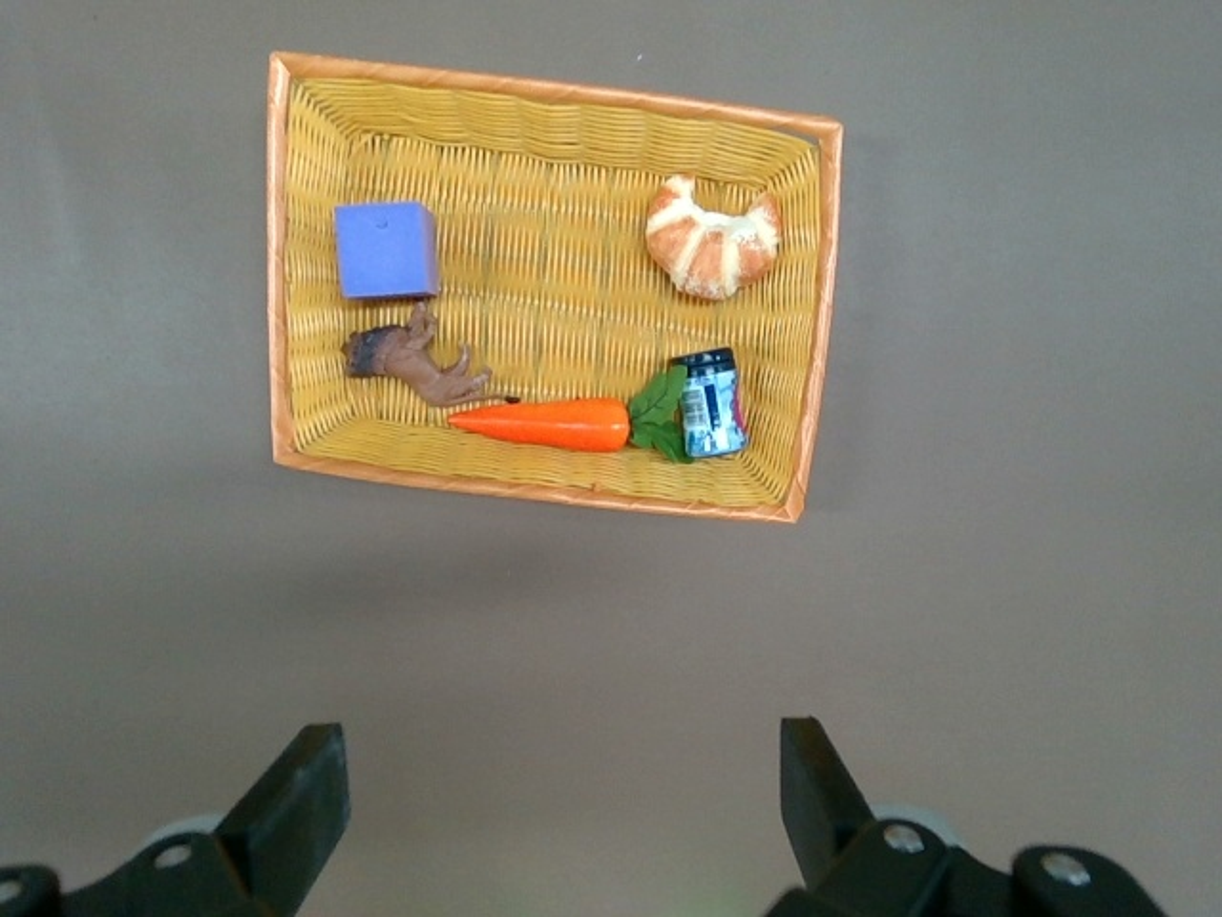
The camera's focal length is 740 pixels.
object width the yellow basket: 39.8 cm
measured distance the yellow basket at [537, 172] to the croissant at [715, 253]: 15.4 cm
